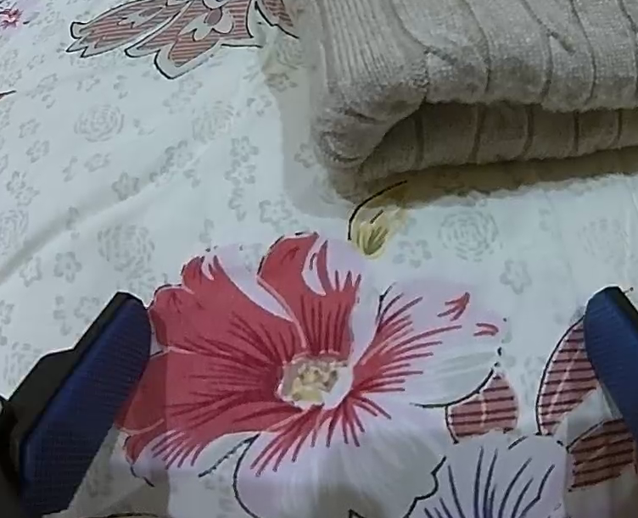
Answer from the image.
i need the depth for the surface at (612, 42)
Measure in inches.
Roughly 3.3 inches from the viewpoint.

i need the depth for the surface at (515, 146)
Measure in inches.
Roughly 4.1 inches from the viewpoint.

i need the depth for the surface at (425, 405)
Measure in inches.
Roughly 3.6 inches from the viewpoint.

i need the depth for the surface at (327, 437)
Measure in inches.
Roughly 3.5 inches from the viewpoint.

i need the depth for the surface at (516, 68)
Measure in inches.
Roughly 3.3 inches from the viewpoint.

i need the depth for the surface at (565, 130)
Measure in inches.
Roughly 4.0 inches from the viewpoint.

